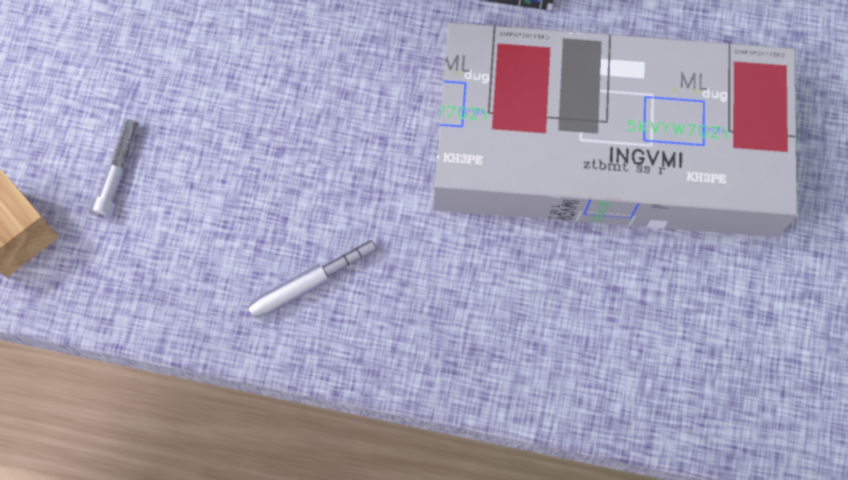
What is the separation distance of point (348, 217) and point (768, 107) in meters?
0.222

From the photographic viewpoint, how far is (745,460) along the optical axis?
0.601m

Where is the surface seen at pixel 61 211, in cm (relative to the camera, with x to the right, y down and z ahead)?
(-18.9, -1.5, 63.6)

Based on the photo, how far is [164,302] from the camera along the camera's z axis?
2.042 feet

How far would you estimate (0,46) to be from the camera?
0.665m

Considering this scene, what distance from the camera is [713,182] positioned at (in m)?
0.606

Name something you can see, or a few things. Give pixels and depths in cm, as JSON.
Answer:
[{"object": "box", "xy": [618, 130], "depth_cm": 61.3}, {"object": "bolt", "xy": [114, 172], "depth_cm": 63.3}]

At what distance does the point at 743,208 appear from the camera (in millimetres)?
602

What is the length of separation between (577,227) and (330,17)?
7.04 inches

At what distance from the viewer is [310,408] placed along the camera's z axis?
1336 mm

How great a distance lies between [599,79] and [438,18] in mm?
104

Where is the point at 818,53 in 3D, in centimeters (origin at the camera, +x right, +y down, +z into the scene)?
(21.6, -10.2, 66.9)

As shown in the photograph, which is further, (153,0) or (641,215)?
(153,0)

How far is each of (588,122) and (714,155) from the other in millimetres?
65

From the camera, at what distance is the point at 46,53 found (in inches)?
26.13

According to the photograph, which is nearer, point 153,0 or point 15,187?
point 15,187

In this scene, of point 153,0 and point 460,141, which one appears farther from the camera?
point 153,0

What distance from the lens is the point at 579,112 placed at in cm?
61.6
